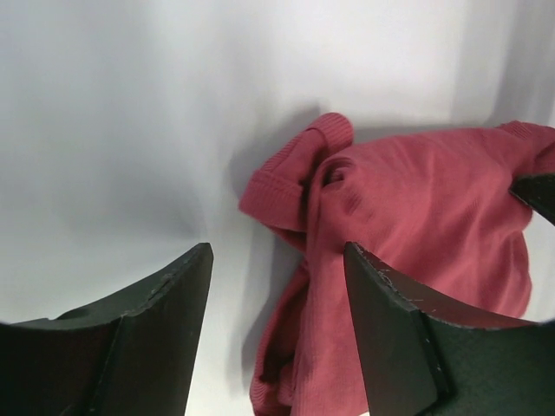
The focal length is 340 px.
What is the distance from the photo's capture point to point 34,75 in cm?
11.3

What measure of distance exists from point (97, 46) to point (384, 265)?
4.96 inches

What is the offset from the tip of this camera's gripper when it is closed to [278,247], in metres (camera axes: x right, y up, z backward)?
(0.001, -0.003, -0.029)

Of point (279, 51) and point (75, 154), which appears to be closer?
point (75, 154)

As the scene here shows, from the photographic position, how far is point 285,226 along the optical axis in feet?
0.516

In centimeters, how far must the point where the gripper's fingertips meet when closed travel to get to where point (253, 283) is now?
3.8

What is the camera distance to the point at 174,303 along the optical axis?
9.8 cm

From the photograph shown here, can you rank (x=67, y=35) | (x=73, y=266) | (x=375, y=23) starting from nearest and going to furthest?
(x=67, y=35), (x=73, y=266), (x=375, y=23)

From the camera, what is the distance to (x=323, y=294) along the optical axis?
159 millimetres

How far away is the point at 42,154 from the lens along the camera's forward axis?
120 mm

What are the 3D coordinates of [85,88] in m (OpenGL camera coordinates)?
(-0.070, 0.043, -0.120)

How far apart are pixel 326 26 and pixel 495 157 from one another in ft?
0.419

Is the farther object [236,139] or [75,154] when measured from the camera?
[236,139]

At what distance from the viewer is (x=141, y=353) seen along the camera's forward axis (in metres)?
0.076

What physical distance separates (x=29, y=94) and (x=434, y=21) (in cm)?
19.8

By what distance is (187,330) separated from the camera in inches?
4.39

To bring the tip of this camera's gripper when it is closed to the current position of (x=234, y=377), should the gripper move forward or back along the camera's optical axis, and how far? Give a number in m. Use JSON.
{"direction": "forward", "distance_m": 0.041}

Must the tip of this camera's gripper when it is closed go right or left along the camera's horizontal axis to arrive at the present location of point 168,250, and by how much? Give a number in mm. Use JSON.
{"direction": "left", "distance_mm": 48}

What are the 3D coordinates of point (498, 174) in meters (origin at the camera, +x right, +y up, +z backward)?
(0.129, 0.019, -0.197)

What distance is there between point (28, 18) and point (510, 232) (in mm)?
262

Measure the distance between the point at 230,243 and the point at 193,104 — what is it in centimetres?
6.7

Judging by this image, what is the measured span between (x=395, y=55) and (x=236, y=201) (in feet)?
0.380

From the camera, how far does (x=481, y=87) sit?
0.721 ft

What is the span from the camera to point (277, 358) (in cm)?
18.3

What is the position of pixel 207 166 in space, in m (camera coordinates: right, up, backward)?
(-0.032, 0.018, -0.149)

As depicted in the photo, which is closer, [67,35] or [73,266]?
[67,35]

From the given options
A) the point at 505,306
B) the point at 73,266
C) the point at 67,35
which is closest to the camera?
the point at 67,35
